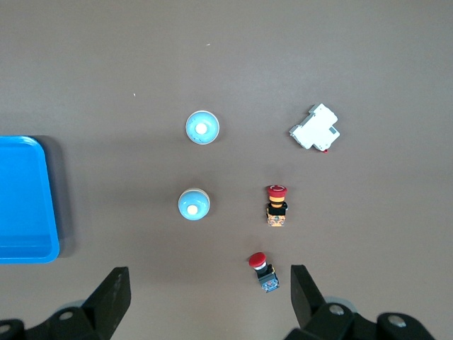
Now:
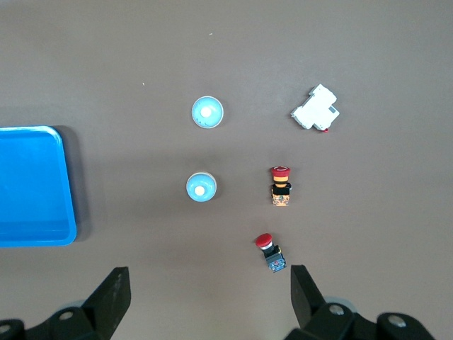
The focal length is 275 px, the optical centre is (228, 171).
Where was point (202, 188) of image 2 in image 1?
[195, 207]
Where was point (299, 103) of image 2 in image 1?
[298, 121]
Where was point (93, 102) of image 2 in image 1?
[78, 112]
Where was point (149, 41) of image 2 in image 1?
[142, 49]
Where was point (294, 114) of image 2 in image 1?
[293, 133]
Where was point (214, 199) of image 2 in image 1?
[206, 217]
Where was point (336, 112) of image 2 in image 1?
[336, 133]
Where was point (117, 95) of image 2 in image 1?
[105, 106]
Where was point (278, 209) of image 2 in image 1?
[273, 229]
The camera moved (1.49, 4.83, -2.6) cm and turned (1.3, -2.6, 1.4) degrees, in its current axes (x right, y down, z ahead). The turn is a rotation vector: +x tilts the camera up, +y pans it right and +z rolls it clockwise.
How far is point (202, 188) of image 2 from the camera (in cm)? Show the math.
In image 1: (195, 207)
Lens distortion: small
With the camera's turn undone = (195, 207) rotated by (-1.3, 2.6, -1.4) degrees = (208, 214)
Parallax in y = 214 − 188 = 26 px
Pixels from centre = 214 − 171 = 43 px
Depth = (focal length × move down − pixels from centre × move ahead) ÷ parallax = (275 × 4.83 − 43 × (-2.6)) ÷ 26 = (1328.25 − (-111.8)) ÷ 26 = 1440.05 ÷ 26 = 55.4 cm
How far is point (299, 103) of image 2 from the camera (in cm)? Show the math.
In image 1: (298, 121)
Lens distortion: small
With the camera's turn undone = (298, 121) rotated by (-1.3, 2.6, -1.4) degrees = (310, 125)
Parallax in y = 125 − 103 = 22 px
Pixels from centre = 125 − 171 = -46 px
Depth = (focal length × move down − pixels from centre × move ahead) ÷ parallax = (275 × 4.83 − (-46) × (-2.6)) ÷ 22 = (1328.25 − 119.6) ÷ 22 = 1208.65 ÷ 22 = 54.9 cm
